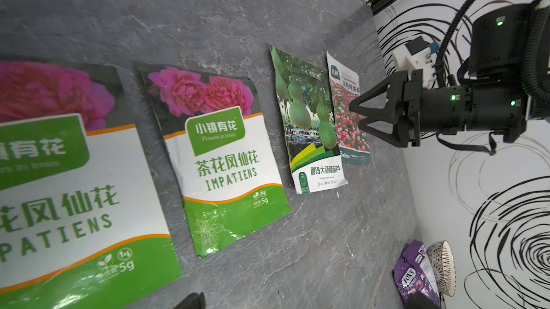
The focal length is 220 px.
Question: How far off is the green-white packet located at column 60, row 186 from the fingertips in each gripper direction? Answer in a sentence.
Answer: The green-white packet located at column 60, row 186 is 138 mm to the left, 27 mm up and 46 mm forward.

